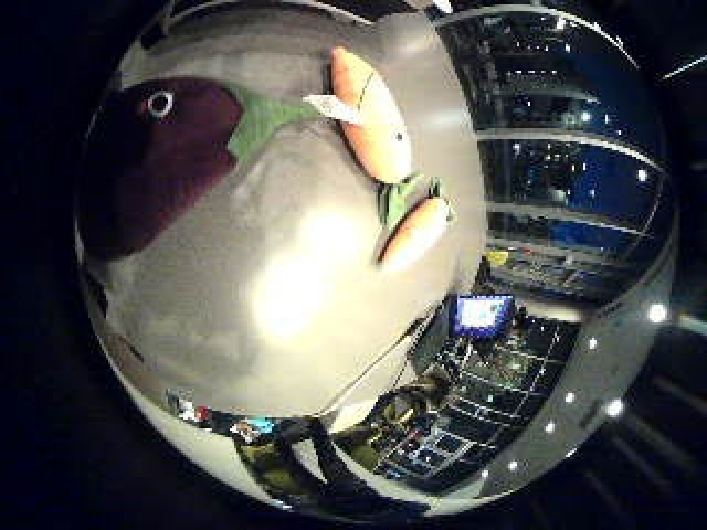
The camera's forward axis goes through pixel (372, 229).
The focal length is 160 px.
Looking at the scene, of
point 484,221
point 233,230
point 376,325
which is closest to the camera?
point 233,230

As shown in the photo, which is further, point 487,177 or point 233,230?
point 487,177

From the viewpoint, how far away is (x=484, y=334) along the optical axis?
57.6 centimetres

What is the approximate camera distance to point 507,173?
11.205ft

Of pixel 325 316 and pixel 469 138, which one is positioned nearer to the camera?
pixel 325 316

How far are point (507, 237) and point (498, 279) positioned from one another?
201.2 centimetres

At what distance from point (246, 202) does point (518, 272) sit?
4.97 m

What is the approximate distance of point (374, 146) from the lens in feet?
0.49

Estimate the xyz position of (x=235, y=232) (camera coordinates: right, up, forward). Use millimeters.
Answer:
(-117, -10, 111)

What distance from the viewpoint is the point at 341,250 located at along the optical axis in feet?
0.63

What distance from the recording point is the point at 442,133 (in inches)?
13.75

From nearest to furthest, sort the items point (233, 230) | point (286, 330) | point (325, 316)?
point (233, 230)
point (286, 330)
point (325, 316)

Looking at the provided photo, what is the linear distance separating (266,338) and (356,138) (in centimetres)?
22.8

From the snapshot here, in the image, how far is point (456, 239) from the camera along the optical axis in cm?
50.2

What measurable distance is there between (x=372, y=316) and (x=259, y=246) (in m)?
0.21

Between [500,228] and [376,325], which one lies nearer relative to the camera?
[376,325]

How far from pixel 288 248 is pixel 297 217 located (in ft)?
0.10

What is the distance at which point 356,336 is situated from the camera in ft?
0.76

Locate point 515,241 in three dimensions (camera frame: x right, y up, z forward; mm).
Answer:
(2748, -418, 2640)

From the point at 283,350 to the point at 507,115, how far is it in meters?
3.54

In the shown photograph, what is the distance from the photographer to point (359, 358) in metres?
0.24

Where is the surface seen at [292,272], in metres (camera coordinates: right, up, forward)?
(-0.084, -0.052, 0.152)

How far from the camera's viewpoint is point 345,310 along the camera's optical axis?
0.21m
